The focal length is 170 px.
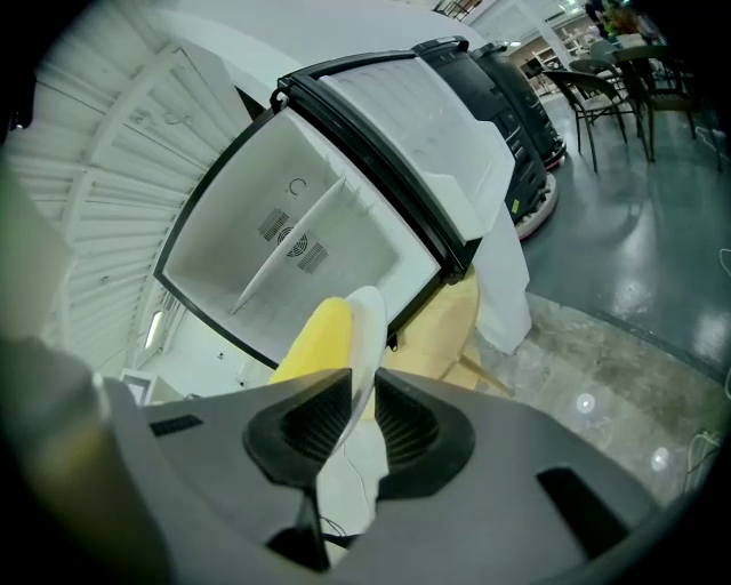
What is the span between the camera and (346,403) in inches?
3.97

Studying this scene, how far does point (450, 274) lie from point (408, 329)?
0.15 m

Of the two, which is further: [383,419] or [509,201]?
[509,201]

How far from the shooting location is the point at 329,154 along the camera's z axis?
252 millimetres

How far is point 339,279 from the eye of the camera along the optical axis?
518 mm

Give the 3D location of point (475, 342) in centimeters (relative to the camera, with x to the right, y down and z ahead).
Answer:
(65.4, 31.6, 89.7)

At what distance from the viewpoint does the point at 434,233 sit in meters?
0.29

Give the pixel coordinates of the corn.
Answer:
(311,339)

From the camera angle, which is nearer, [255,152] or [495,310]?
[255,152]

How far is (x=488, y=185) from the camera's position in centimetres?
26.6

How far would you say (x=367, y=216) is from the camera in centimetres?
39.5

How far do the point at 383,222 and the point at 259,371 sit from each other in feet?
14.38

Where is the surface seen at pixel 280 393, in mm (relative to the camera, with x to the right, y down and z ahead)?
(-39, 48, 68)

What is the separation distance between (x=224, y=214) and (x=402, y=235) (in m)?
0.39

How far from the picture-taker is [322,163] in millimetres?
296

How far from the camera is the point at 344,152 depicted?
24.0cm

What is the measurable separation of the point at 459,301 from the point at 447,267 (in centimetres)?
7.6

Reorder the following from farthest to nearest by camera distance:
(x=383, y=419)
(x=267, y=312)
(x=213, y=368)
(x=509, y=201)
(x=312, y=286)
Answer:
(x=213, y=368) > (x=509, y=201) > (x=312, y=286) > (x=267, y=312) > (x=383, y=419)

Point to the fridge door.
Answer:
(425, 125)
